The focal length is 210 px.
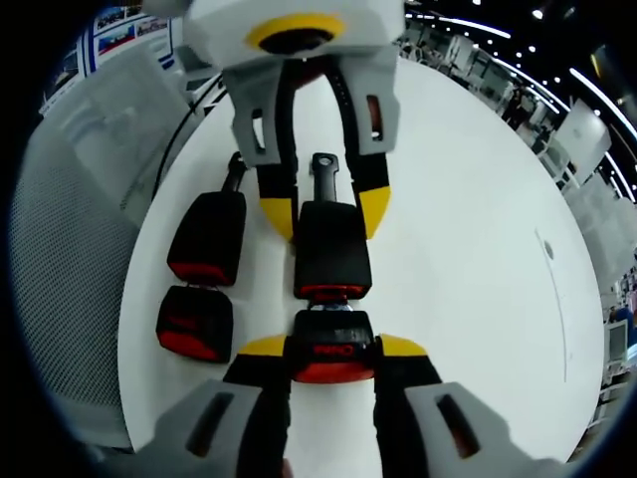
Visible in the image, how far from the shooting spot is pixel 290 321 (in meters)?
0.140

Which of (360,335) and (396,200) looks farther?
(396,200)

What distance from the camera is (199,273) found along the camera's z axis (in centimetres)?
12.6

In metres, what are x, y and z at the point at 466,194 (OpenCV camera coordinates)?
(0.194, -0.067, 0.236)

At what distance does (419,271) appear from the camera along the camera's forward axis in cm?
17.1

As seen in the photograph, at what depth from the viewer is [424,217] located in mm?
202

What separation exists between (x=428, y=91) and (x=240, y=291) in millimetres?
758

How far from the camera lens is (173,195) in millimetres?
180

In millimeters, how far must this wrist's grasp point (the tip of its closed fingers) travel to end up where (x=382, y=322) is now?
45

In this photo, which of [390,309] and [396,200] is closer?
[390,309]

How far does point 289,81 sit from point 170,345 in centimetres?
17.6

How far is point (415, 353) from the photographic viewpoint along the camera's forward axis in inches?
3.25

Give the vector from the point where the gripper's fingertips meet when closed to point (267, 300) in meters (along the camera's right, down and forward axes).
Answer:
(-0.045, -0.021, 0.020)

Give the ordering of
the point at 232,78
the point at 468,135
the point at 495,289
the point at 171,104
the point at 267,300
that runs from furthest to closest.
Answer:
the point at 468,135 → the point at 171,104 → the point at 495,289 → the point at 267,300 → the point at 232,78

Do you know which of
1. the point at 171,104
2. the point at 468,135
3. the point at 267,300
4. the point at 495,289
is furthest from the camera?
the point at 468,135

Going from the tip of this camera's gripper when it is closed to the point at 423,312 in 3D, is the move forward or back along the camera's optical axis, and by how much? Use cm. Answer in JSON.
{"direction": "forward", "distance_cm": 2.8}

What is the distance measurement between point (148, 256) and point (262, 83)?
17.3 cm

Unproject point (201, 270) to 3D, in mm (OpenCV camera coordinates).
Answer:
(-83, 18, 124)

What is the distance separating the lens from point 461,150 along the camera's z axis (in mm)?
300

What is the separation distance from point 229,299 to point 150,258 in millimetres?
93

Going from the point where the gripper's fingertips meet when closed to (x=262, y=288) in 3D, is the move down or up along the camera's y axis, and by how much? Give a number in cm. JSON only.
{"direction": "up", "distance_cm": 2.9}

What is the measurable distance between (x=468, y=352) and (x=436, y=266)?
0.289 feet

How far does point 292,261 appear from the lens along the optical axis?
0.532 feet

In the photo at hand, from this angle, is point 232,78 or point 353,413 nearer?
point 232,78

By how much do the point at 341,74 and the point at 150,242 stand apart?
207 millimetres

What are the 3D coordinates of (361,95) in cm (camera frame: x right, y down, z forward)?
(2.0, -7.8, 9.0)

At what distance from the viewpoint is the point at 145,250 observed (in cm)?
14.7
